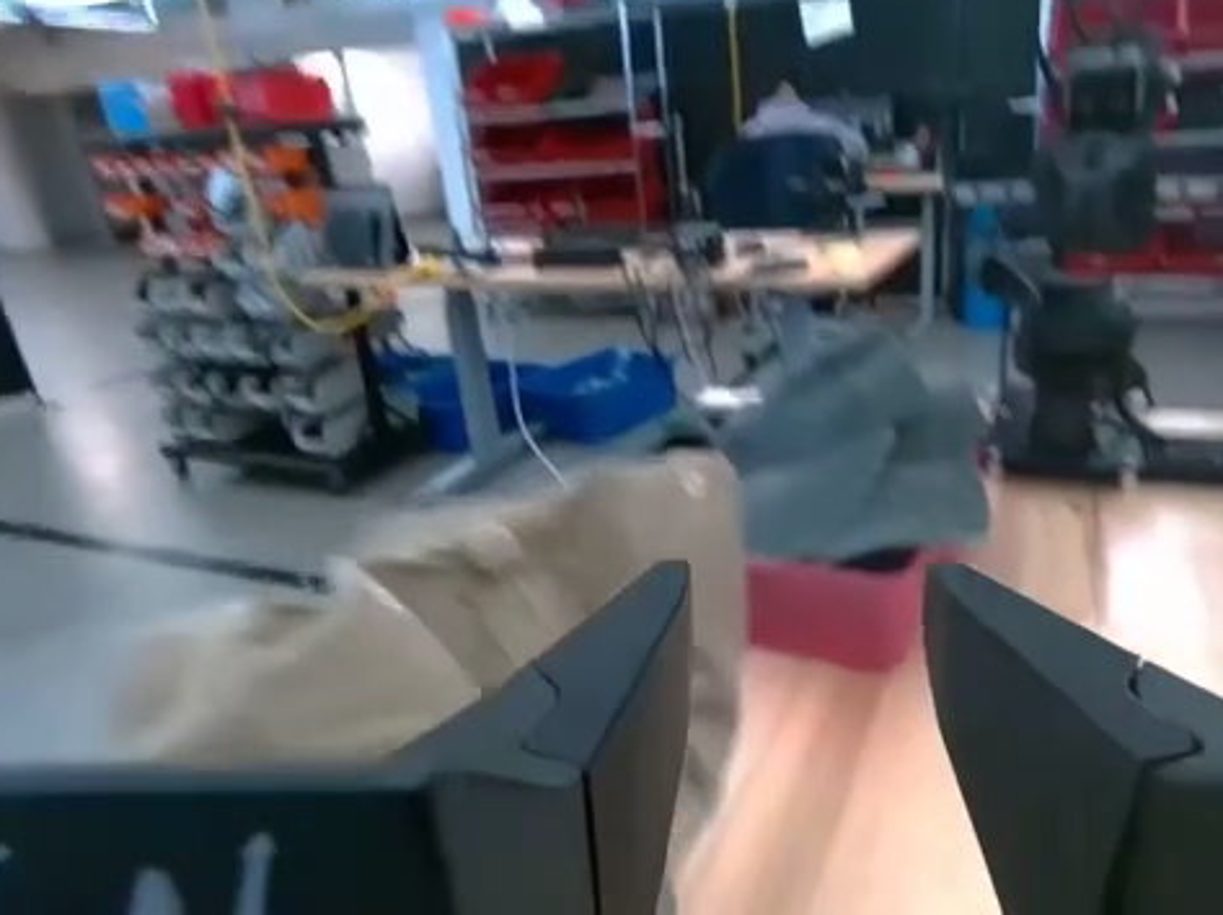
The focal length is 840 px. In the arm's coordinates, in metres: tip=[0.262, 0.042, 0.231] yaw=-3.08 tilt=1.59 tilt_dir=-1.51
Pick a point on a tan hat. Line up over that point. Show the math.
Tan hat: at (497, 631)
Going straight down, the gripper lands: below the picture
Gap right in the picture ≈ -0.091 m
Gap up in the picture ≈ 0.141 m
Picture right, in the arm's axes = (cos(yaw), sin(yaw)) = (cos(-3.08), sin(-3.08)) = (-0.998, -0.062)
Picture up, in the arm's axes = (-sin(yaw), cos(yaw)) = (0.062, -0.998)
Move = gap right × picture right + gap up × picture up = -0.091 × (-0.998, -0.062) + 0.141 × (0.062, -0.998) = (0.100, -0.135) m
Goal = tip + move = (0.262, 0.042) + (0.100, -0.135) = (0.362, -0.093) m
Length of the move = √(0.100² + (-0.135)²) = 0.168 m
Lined up before moving (within 0.02 m)? 0.168 ≥ 0.02, so no
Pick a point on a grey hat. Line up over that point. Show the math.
Grey hat: at (846, 463)
Going straight down, the gripper lands: below the picture
Gap right in the picture ≈ 0.056 m
Gap up in the picture ≈ 0.419 m
Picture right, in the arm's axes = (cos(yaw), sin(yaw)) = (cos(-3.08), sin(-3.08)) = (-0.998, -0.062)
Picture up, in the arm's axes = (-sin(yaw), cos(yaw)) = (0.062, -0.998)
Move = gap right × picture right + gap up × picture up = 0.056 × (-0.998, -0.062) + 0.419 × (0.062, -0.998) = (-0.030, -0.422) m
Goal = tip + move = (0.262, 0.042) + (-0.030, -0.422) = (0.232, -0.380) m
Length of the move = √((-0.030)² + (-0.422)²) = 0.423 m
Lined up before moving (within 0.02 m)? 0.423 ≥ 0.02, so no
